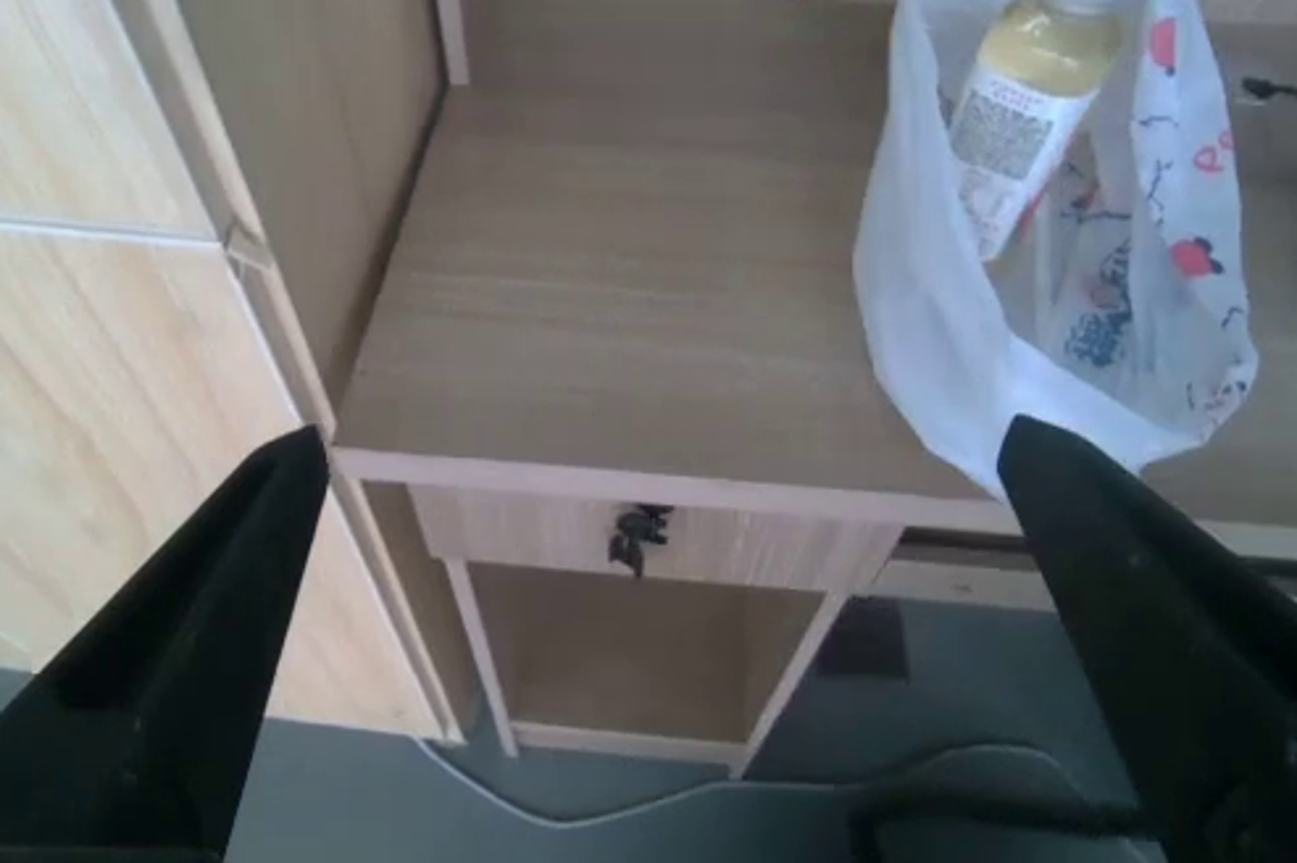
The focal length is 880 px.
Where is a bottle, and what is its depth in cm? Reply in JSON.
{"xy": [995, 109], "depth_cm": 46.2}
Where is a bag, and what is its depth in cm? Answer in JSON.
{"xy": [1090, 340], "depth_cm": 50.9}
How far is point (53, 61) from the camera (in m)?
0.33
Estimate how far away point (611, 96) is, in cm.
65.1
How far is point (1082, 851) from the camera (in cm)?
104.6
